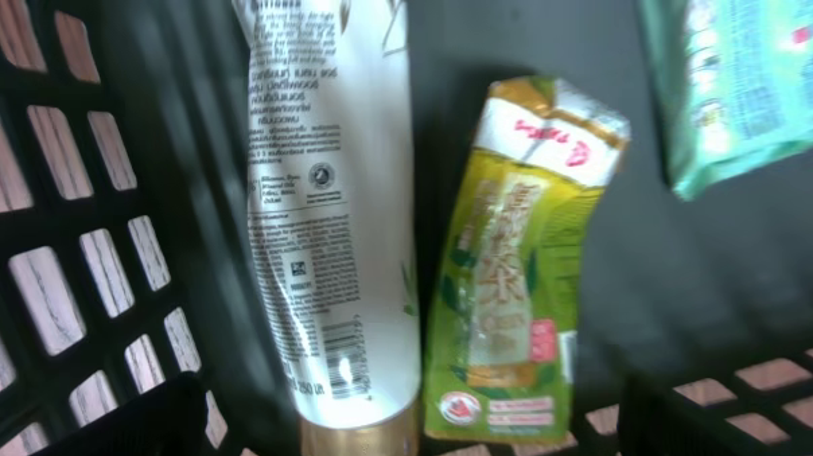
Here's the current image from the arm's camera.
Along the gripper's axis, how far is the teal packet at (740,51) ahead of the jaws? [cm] 11.1
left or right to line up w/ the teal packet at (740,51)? right
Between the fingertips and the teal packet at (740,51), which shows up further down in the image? the fingertips
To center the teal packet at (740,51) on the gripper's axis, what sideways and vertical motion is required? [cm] 12.9 to the right, 6.6 up
